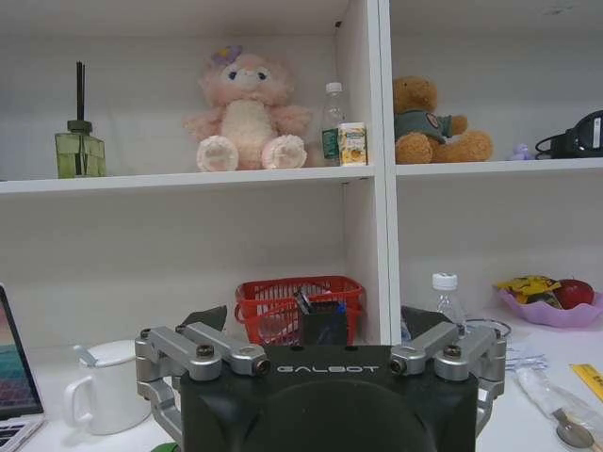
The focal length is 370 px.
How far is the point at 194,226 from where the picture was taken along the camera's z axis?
83.8 cm

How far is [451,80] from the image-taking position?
888mm

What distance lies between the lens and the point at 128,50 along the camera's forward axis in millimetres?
796

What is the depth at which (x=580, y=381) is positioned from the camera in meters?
0.551

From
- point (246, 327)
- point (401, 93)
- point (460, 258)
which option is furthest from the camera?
point (460, 258)

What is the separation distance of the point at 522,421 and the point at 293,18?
79.6 centimetres

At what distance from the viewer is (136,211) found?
2.689 feet

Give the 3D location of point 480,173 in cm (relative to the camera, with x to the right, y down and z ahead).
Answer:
(34.9, -10.5, 69.4)

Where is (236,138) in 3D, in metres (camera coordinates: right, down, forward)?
(-0.115, -0.170, 0.692)

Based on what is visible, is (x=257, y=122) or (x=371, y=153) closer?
(x=371, y=153)

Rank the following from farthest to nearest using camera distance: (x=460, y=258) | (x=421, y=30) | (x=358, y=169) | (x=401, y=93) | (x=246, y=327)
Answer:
1. (x=460, y=258)
2. (x=421, y=30)
3. (x=401, y=93)
4. (x=246, y=327)
5. (x=358, y=169)

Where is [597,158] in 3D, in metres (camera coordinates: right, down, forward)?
(0.563, -0.132, 0.682)

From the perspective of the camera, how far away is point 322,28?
81.0cm

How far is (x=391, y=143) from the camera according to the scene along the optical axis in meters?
0.633

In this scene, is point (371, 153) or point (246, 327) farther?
point (246, 327)

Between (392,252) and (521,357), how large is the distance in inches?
10.98

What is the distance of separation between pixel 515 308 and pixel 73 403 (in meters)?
0.859

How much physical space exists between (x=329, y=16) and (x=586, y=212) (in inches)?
32.34

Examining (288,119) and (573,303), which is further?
(573,303)

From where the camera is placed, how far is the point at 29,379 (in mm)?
493

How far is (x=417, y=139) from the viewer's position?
25.76 inches

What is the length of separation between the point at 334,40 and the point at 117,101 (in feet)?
1.659

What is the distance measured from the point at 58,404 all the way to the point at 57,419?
49 millimetres
